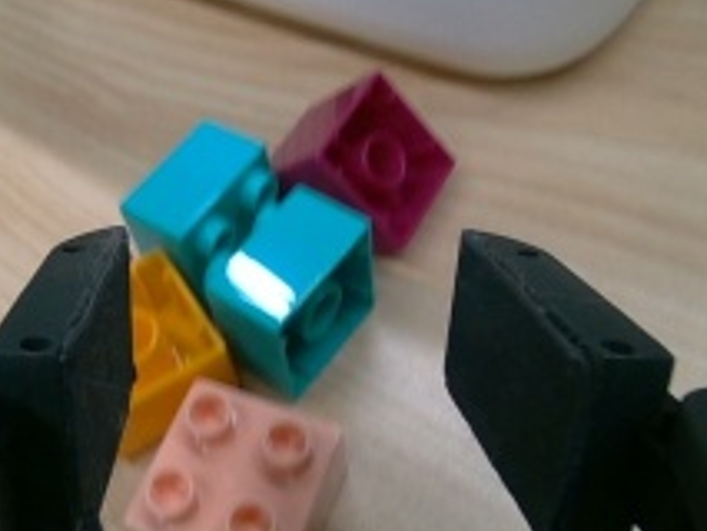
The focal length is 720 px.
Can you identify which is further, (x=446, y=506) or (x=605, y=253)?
(x=605, y=253)

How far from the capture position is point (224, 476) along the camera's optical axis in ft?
0.427

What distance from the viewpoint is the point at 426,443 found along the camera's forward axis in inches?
6.07

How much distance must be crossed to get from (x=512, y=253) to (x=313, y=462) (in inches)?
2.27

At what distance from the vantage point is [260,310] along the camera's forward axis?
0.451ft

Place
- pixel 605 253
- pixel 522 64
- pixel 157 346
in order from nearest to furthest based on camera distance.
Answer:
pixel 157 346
pixel 605 253
pixel 522 64

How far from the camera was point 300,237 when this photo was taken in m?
0.147

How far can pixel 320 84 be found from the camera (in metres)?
0.220

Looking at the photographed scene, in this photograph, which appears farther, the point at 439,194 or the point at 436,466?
the point at 439,194

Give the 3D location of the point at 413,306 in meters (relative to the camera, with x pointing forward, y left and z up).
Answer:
(0.173, -0.013, -0.010)

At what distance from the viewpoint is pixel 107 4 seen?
25.4 centimetres

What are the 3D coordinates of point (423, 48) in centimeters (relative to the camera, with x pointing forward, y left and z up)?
(20.6, -1.8, 6.0)

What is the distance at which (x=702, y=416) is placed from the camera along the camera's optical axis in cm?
7.4

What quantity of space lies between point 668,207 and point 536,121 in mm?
41

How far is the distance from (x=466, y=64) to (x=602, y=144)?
4.1cm

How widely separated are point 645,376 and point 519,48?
0.137 metres

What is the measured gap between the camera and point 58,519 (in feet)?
0.237

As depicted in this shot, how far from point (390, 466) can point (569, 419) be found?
0.078 m

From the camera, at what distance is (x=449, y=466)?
0.151 metres

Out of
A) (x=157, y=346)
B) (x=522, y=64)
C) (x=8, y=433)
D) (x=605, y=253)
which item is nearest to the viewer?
(x=8, y=433)

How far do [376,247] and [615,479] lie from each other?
0.104 m

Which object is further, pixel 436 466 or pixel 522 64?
pixel 522 64

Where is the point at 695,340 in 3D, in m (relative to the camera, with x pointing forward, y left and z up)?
(0.166, -0.071, -0.016)
